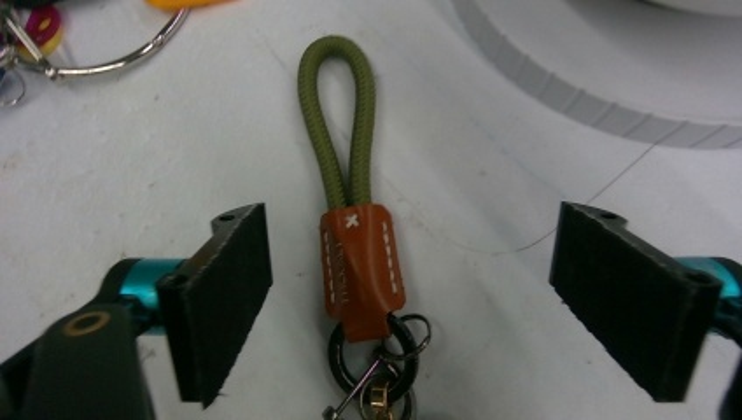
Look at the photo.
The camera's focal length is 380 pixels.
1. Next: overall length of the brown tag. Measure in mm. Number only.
40
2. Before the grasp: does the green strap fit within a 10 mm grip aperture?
no
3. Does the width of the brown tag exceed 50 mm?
no
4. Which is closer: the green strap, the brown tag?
brown tag
